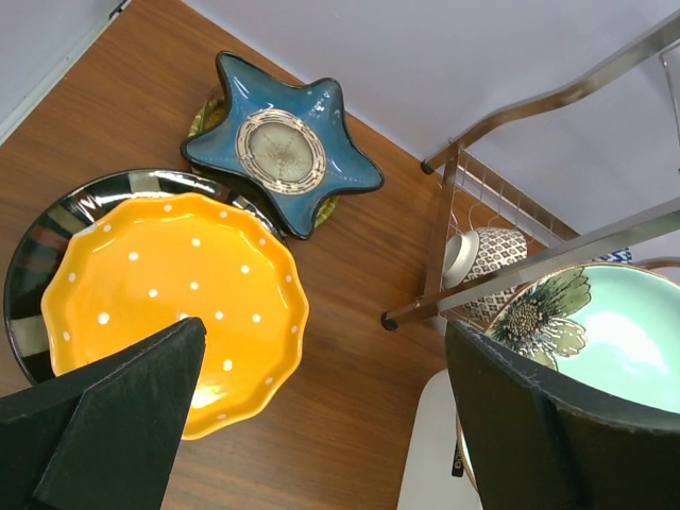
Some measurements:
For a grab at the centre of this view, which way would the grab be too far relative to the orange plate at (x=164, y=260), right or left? right
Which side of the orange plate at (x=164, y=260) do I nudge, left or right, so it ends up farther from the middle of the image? right
